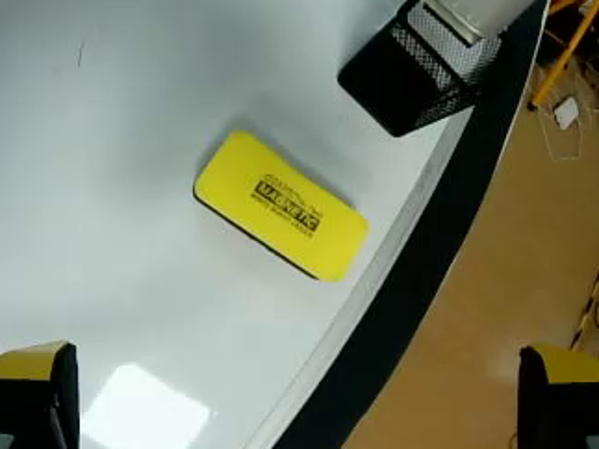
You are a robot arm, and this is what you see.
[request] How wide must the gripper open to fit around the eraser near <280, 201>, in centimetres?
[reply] 5.1 centimetres
